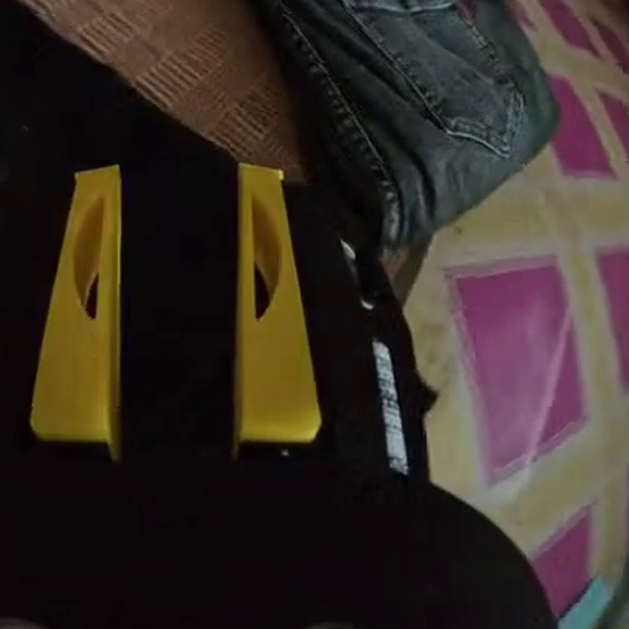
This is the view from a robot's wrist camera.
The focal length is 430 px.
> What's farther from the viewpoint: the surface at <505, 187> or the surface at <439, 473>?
surface at <505, 187>
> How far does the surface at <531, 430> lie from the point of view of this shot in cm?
41.3
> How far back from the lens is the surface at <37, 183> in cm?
22.2
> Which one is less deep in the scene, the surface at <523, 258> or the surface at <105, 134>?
surface at <105, 134>
